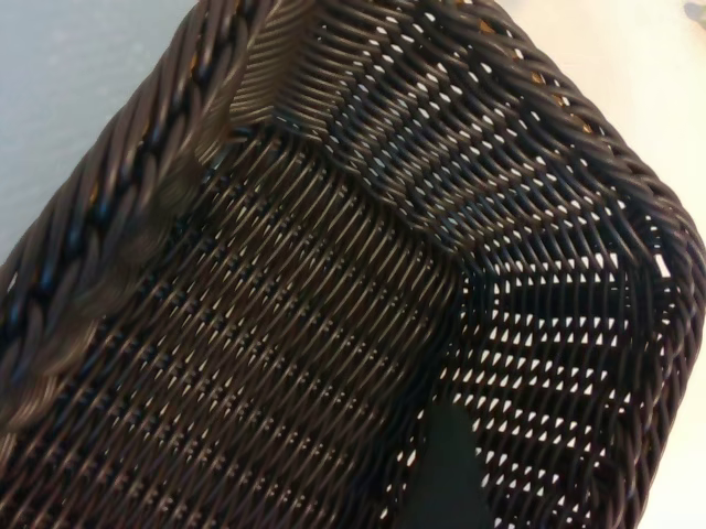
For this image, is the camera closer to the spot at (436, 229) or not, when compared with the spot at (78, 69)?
No

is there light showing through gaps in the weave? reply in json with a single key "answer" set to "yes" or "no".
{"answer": "yes"}

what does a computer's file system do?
it organizes how files are stored, named and found on a drive.

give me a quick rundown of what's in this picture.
it's a close view down into a dark brown woven container with a thick braided rim. a dark, tapered shape pokes in at the bottom edge, probably part of the gripper. the surface outside looks pale, greyish on the left and creamy white on the right.

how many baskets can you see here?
there's one basket.

